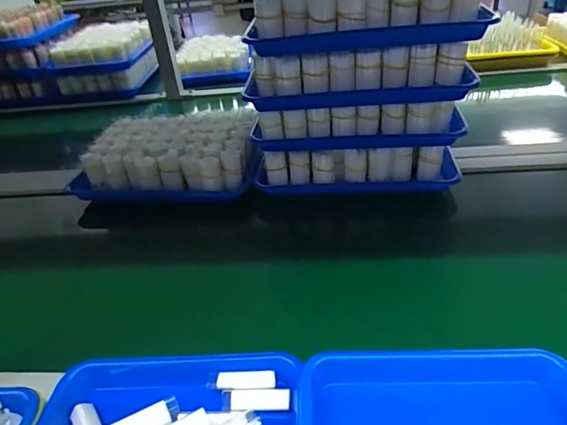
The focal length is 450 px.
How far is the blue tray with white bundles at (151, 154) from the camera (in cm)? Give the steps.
Edge pixels: (67, 185), (256, 169)
True span ≈ 35.5 cm
Apparent span = sqrt((256 - 67)^2 + (185 - 169)^2) = 190 px
Depth = focal length * true span / apparent span = 450 * 35.5 / 190 = 84.1 cm
